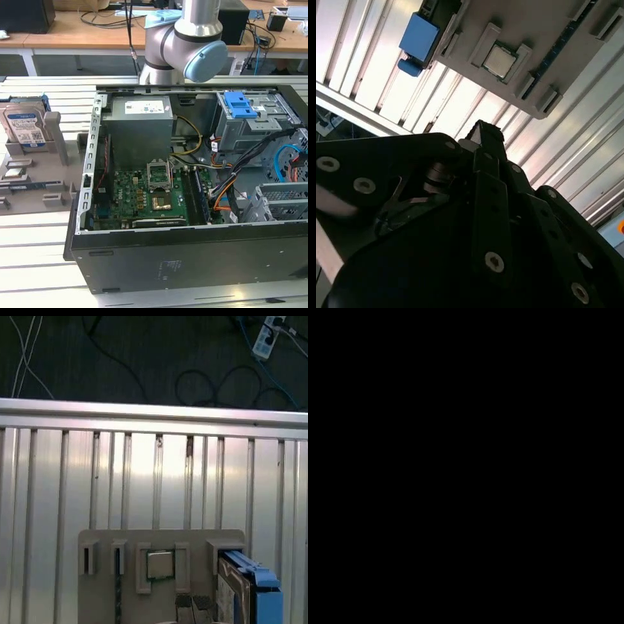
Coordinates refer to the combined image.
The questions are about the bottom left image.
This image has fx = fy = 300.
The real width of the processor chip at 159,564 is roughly 32mm.
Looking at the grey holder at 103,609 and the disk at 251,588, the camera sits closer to the disk.
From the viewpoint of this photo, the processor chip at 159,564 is 357mm away.
